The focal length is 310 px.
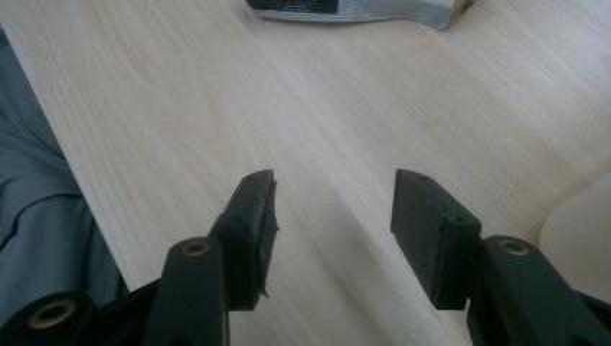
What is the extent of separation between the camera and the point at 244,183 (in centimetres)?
9.2

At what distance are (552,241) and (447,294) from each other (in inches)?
3.18

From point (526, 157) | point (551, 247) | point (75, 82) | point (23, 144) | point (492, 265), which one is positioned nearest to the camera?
point (492, 265)

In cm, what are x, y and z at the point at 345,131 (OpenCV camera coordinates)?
(2.0, -2.0, 15.3)

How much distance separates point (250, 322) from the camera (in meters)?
0.125

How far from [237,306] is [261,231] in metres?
0.018

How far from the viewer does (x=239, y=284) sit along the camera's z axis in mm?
73

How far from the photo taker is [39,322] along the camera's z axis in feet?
0.171

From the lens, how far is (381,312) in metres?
0.125

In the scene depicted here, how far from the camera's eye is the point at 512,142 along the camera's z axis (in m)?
0.150

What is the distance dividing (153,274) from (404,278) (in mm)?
105

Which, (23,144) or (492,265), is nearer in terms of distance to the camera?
(492,265)

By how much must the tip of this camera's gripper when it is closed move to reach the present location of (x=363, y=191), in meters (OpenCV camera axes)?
(0.018, 0.002, 0.030)

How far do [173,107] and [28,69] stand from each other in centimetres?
8.8

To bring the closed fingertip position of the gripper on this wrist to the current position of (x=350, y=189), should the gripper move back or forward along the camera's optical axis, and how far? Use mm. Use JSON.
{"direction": "forward", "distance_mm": 31}

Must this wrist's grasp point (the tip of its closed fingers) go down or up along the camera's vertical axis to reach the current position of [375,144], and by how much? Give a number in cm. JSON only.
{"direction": "up", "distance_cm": 2.0}

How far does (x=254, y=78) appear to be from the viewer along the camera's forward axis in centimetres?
16.5

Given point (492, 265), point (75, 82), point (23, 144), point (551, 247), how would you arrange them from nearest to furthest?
point (492, 265), point (551, 247), point (75, 82), point (23, 144)

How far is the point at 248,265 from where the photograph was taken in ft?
0.235

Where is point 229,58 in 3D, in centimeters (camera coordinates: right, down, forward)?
(-4.1, -6.2, 17.0)

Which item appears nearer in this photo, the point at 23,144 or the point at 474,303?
the point at 474,303

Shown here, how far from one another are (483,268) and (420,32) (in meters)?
0.149

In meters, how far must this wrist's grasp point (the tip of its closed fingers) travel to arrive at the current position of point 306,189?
0.032

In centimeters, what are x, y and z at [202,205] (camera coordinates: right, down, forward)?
(-4.6, 1.5, 14.2)

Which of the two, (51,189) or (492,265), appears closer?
(492,265)

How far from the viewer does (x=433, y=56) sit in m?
0.169

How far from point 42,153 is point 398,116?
218mm
